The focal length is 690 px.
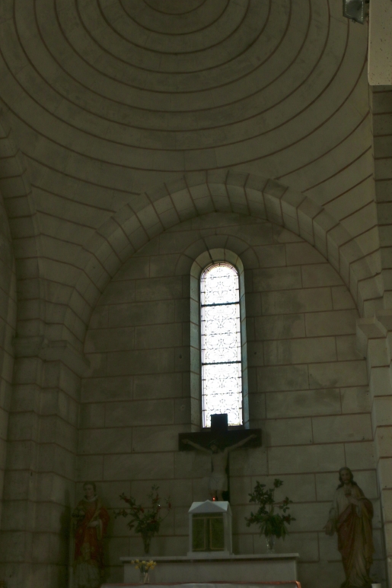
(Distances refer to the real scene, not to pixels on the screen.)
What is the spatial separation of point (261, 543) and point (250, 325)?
10.2 ft

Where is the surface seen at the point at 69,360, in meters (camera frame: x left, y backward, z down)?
(1.84, -10.09, 0.98)

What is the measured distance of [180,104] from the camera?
10249mm

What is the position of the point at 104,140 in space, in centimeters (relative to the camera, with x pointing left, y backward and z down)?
(132, -1015, -222)

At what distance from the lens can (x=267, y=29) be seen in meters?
9.68

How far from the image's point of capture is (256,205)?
10669mm

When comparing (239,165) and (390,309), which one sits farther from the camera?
(239,165)

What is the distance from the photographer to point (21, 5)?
8987mm

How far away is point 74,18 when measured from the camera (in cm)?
953

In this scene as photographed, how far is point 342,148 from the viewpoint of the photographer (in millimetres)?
9439

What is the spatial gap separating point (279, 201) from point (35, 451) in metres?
4.89

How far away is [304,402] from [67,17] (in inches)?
243

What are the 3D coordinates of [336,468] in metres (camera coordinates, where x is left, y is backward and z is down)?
(-1.89, -9.26, 2.36)

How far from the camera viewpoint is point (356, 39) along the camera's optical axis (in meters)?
8.71

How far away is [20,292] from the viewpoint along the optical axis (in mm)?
10029

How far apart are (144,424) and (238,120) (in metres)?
4.62

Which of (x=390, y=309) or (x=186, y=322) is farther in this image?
(x=186, y=322)

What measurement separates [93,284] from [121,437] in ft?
7.71

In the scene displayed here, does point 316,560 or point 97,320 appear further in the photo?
point 97,320

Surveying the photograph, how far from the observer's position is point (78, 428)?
33.8ft

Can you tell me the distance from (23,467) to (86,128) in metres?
4.79
